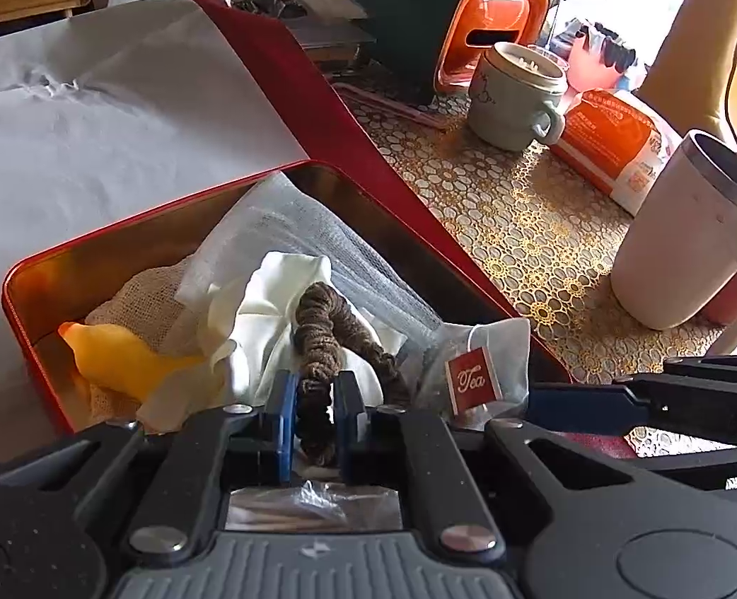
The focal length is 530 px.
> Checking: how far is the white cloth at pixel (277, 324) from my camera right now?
16.6 centimetres
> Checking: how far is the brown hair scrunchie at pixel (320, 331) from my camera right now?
16.5 centimetres
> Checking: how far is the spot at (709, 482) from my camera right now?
9.9 centimetres
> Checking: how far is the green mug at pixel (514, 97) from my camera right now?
41.5 centimetres
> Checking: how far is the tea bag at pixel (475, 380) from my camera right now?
17.4 centimetres
